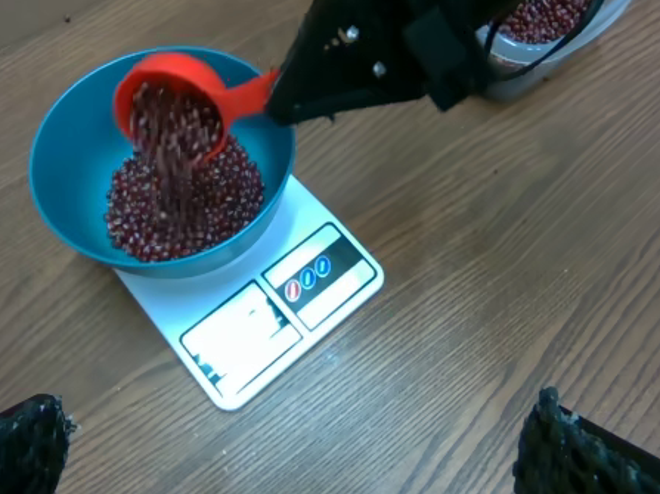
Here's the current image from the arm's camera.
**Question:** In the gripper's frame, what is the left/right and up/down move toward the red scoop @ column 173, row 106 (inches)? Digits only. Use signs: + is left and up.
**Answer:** +2.7, +1.1

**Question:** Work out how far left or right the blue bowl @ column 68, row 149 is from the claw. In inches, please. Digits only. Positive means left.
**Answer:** +6.2

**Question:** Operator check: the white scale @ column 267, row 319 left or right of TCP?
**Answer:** left

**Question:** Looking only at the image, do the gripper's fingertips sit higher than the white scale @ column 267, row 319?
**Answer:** no

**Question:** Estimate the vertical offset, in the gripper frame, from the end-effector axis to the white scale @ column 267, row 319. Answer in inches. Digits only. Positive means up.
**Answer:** -4.7

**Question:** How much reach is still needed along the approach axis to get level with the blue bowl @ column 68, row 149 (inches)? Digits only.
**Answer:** 9.9

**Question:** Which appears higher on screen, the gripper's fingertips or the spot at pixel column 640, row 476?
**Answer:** the gripper's fingertips

